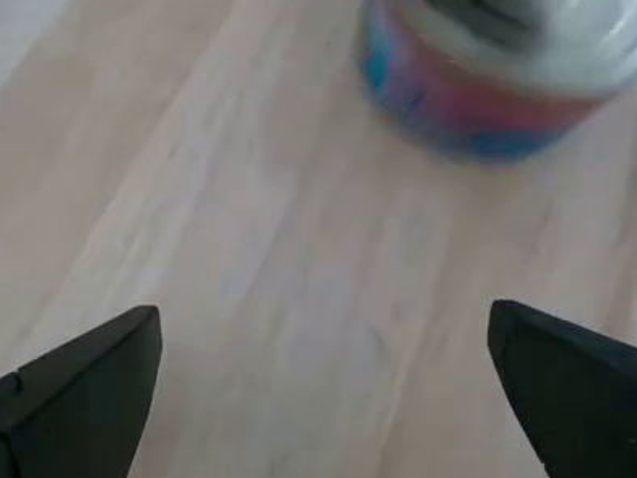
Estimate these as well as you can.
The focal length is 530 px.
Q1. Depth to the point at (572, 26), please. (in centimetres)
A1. 13.4 cm

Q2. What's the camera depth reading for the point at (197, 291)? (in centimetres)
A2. 13.8 cm

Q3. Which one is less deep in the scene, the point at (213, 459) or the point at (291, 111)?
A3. the point at (213, 459)

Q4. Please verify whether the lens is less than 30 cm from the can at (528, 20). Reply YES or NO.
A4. YES

